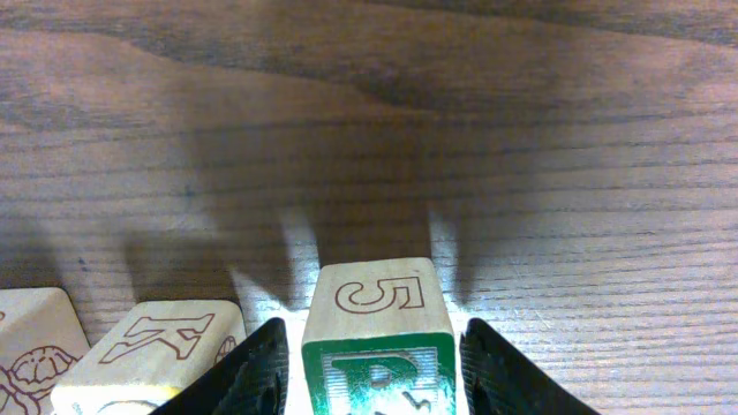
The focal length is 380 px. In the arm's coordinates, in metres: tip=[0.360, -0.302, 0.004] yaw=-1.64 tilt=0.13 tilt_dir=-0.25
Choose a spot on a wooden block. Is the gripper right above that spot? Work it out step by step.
Wooden block: pixel (175, 336)
Going straight down, the gripper lands at: (368, 340)
Gap right in the picture ~ -0.046 m
Gap up in the picture ~ 0.004 m
Picture right, in the arm's axes = (cos(yaw), sin(yaw)) = (cos(-1.64), sin(-1.64)) = (-0.069, -0.998)
Picture up, in the arm's axes = (-sin(yaw), cos(yaw)) = (0.998, -0.069)
Move = gap right * picture right + gap up * picture up = -0.046 * (-0.069, -0.998) + 0.004 * (0.998, -0.069) = (0.007, 0.046) m
Goal = tip + move = (0.360, -0.302) + (0.007, 0.046) = (0.367, -0.256) m
Distance to move = sqrt(0.007**2 + 0.046**2) = 0.047 m
Lined up (within 0.02 m)? 0.047 >= 0.02, so no
